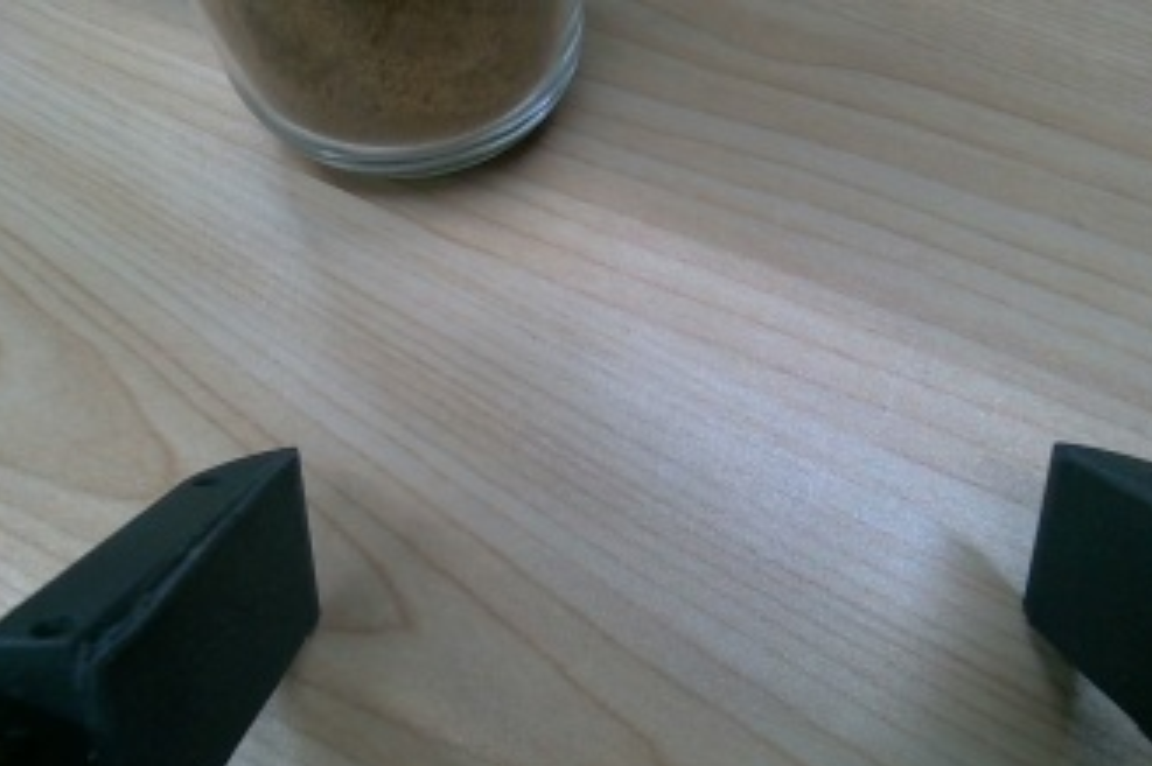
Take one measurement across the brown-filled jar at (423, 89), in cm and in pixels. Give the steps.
True size ~ 3.9 cm
Edge pixels: (236, 89), (565, 89)
Apparent size = 565 - 236 = 329 px
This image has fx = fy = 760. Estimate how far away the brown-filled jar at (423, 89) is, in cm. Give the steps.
Depth = focal length * true size / apparent size = 760 * 3.9 / 329 = 9.0 cm
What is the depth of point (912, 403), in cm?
8.5
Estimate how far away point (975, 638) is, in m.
0.073
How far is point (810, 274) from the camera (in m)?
0.093
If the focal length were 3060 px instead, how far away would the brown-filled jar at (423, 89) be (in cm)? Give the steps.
Depth = focal length * true size / apparent size = 3060 * 3.9 / 329 = 36.3 cm
